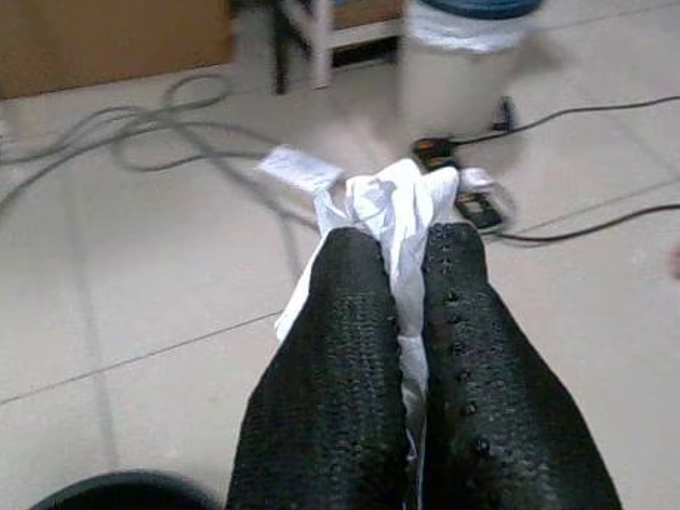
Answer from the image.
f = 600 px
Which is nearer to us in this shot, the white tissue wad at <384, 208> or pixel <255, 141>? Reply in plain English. The white tissue wad at <384, 208>, it seems.
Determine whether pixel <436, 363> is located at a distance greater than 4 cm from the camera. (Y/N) Y
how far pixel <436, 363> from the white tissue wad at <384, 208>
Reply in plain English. 3.1 cm
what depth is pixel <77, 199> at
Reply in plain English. 106.6 cm, roughly.
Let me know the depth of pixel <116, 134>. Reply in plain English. Maybe 117.1 cm.
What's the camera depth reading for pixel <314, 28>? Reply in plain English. Looks like 118.4 cm.
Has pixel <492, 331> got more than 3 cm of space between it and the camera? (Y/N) Y
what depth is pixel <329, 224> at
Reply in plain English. About 9.9 cm.
